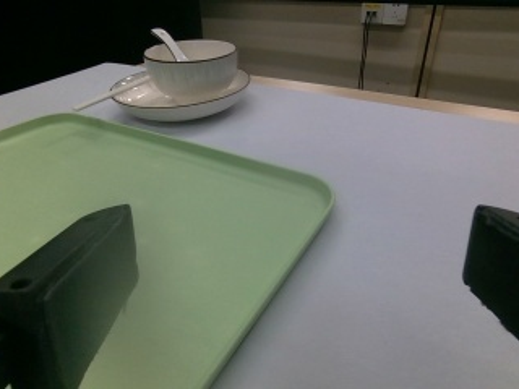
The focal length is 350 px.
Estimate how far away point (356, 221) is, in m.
0.263
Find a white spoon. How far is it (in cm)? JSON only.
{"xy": [162, 36], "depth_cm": 46.5}
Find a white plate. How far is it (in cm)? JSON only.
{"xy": [182, 111], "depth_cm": 39.4}
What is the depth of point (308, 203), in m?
0.279
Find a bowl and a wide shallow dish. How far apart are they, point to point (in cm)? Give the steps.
Bowl: at (197, 78), depth ≈ 40.2 cm
Wide shallow dish: at (232, 211), depth ≈ 27.3 cm
Gap across the image ≈ 15.5 cm
Depth gap = 40.2 - 27.3 = 12.9 cm
Straight-line distance = √(gap across the image² + depth gap²) = √(15.5² + 12.9²) = 20.2 cm
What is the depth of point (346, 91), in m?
0.568
